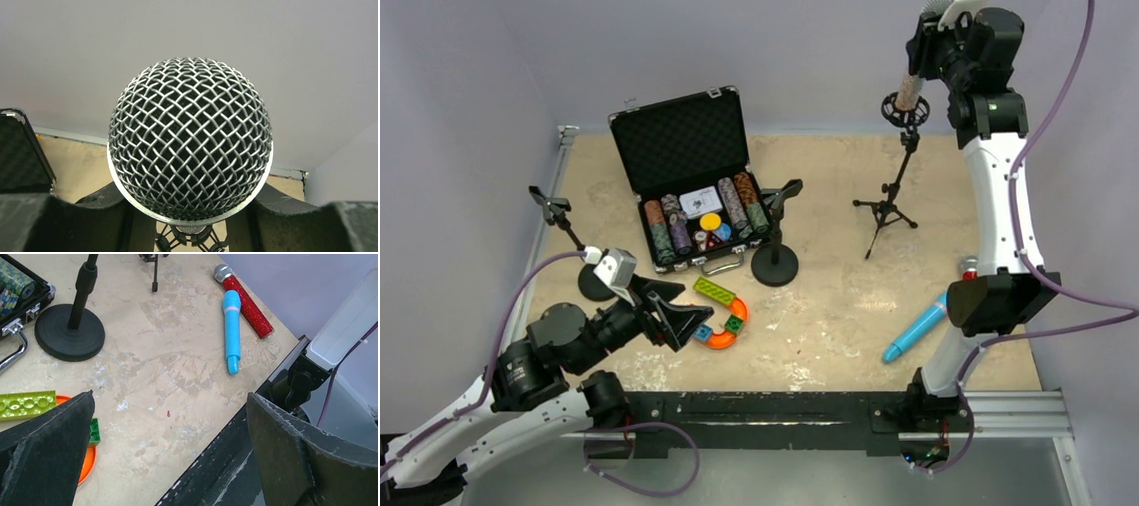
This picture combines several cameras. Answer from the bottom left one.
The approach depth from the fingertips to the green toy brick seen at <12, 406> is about 4.0 inches.
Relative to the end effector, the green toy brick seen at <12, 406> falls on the left.
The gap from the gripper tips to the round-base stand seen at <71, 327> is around 13.9 inches.
